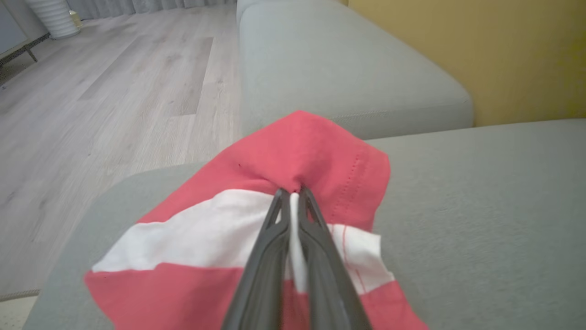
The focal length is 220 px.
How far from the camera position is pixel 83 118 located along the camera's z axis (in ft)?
3.618

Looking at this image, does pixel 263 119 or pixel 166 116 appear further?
pixel 166 116

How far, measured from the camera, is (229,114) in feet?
3.556

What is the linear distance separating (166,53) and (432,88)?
1873mm

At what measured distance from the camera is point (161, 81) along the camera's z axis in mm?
1348

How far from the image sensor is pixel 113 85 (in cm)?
133.6

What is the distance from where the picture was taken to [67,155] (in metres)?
0.918

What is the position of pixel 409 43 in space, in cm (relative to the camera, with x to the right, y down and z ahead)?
(41.1, -46.0, 76.8)

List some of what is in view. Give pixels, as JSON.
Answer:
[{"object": "garment", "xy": [293, 146]}]

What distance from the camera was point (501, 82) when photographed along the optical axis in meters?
0.497

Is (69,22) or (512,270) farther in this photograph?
(69,22)

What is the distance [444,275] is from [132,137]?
118.7 cm

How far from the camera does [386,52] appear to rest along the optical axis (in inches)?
24.47

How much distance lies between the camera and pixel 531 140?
34.7 cm

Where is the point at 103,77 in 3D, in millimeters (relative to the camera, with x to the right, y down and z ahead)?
(-1257, -648, 1430)

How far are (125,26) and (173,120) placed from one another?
7.195ft

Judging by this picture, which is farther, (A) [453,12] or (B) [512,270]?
(A) [453,12]

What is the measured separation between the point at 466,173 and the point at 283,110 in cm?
33.7
